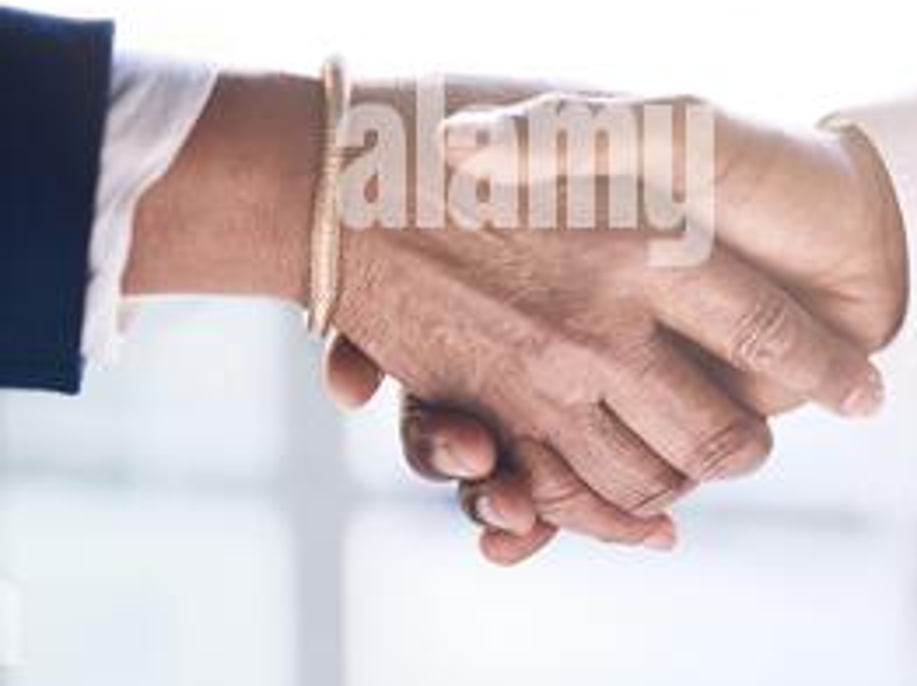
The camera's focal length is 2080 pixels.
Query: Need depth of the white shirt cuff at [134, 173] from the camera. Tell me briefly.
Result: Around 48.5 cm.
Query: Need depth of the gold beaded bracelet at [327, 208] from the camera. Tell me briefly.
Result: Around 52.0 cm.
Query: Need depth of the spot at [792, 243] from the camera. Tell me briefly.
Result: Around 54.2 cm.
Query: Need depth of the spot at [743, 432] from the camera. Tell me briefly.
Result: Around 56.4 cm.
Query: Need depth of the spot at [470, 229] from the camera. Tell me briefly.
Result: Around 53.7 cm.
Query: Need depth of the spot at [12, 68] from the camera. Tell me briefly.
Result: Around 46.7 cm.
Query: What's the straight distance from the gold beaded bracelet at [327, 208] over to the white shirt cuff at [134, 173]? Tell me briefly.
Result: Just about 5.5 cm.
